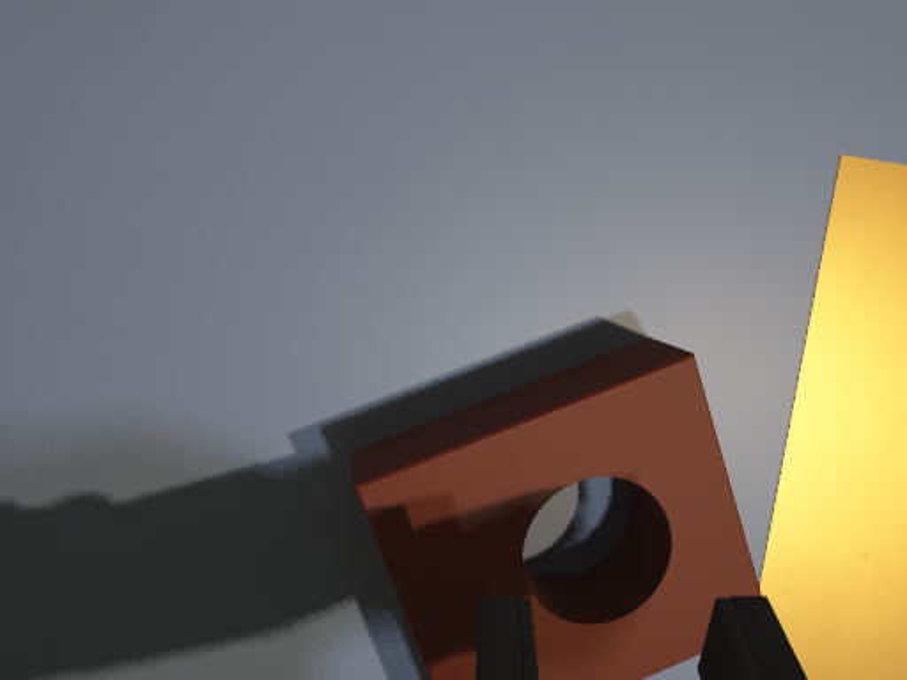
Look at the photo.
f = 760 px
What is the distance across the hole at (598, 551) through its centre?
Around 1.1 in
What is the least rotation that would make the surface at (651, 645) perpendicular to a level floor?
Around 90 degrees
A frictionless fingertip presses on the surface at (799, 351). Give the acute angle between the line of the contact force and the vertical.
Around 3 degrees
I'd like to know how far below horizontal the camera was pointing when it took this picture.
Around 77 degrees
